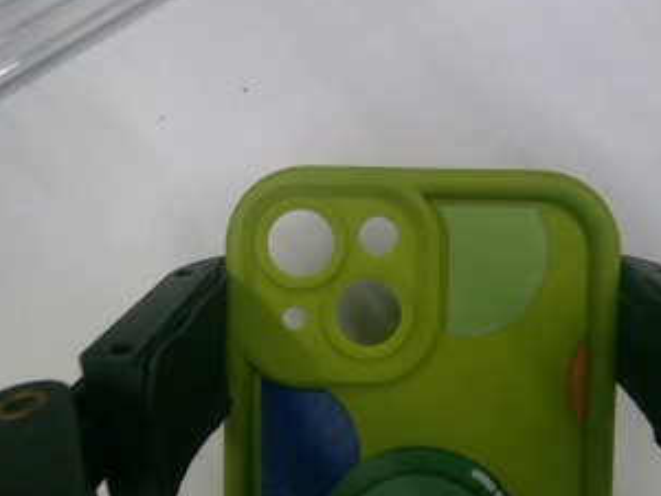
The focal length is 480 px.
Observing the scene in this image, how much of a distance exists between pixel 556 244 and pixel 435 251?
23 mm

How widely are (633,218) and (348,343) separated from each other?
0.097 metres

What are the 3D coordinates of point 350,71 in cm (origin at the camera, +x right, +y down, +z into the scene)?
(0.6, -5.5, 14.8)

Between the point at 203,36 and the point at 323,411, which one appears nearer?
the point at 323,411

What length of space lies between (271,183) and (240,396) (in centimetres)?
4.0

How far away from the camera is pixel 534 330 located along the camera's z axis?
0.278 ft

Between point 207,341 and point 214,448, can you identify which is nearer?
point 207,341

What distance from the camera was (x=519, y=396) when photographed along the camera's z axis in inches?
3.34

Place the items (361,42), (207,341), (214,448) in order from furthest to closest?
(361,42) → (214,448) → (207,341)

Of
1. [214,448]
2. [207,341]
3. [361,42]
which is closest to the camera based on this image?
[207,341]

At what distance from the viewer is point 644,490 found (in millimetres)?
115

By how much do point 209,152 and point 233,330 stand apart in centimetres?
7.3

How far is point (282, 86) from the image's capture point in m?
0.149

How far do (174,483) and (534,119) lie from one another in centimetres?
13.0

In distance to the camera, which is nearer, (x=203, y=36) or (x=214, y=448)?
(x=214, y=448)

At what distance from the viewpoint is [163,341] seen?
0.070m

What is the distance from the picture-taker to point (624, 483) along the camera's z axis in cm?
11.6

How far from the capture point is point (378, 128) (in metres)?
0.143

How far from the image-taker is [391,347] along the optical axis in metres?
0.087

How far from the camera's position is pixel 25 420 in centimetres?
5.9

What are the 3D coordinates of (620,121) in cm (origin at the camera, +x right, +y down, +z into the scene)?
(8.7, -3.8, 13.6)

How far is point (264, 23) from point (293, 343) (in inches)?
4.37

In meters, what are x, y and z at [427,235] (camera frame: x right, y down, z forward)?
(0.018, -0.002, 0.087)
